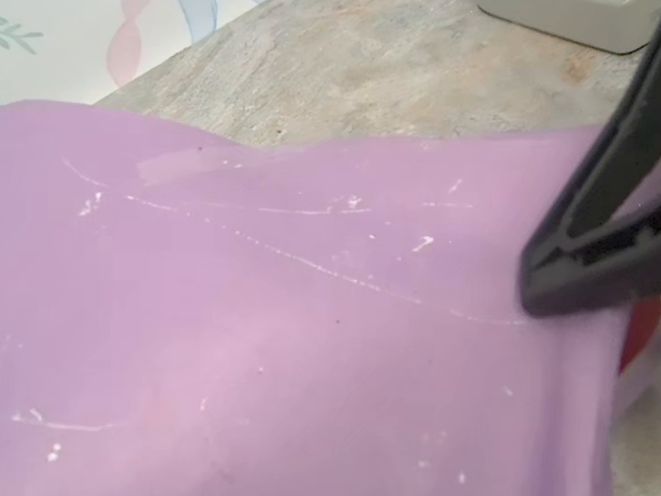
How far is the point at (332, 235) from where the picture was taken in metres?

0.136 meters

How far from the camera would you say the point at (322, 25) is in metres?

0.429 meters

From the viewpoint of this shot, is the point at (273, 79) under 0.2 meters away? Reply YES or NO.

NO

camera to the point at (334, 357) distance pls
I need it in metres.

0.117 meters

